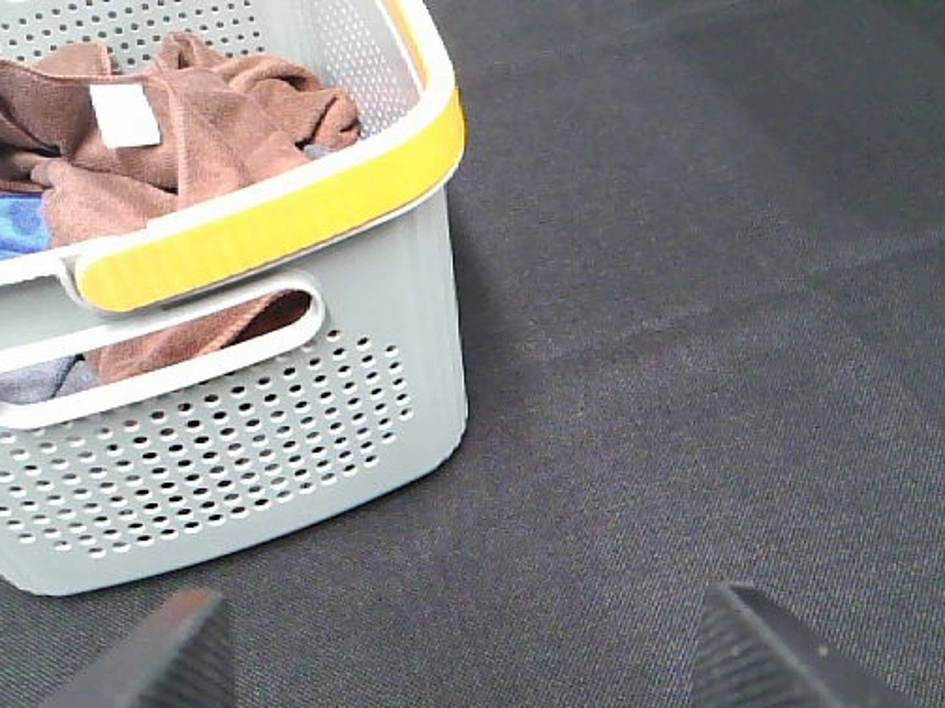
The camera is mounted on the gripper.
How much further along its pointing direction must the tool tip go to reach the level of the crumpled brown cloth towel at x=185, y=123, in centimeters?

38.4 centimeters

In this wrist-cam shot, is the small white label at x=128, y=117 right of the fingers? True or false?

false

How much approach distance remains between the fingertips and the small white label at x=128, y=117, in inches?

15.4 inches

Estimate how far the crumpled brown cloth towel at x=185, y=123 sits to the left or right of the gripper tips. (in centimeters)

left: 13.1 centimeters

